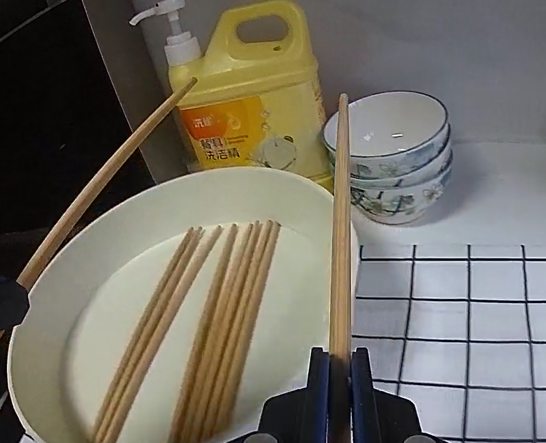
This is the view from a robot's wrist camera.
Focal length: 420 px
(1) Depth to pixel column 186, row 237, please.
A) 0.675 m
B) 0.417 m
C) 1.094 m
Solution: B)
(2) Depth to pixel column 402, row 174, please.
A) 0.337 m
B) 0.212 m
Solution: A)
(3) Depth to pixel column 285, row 403, please.
A) 0.036 m
B) 0.149 m
C) 0.093 m
D) 0.058 m
Solution: C)
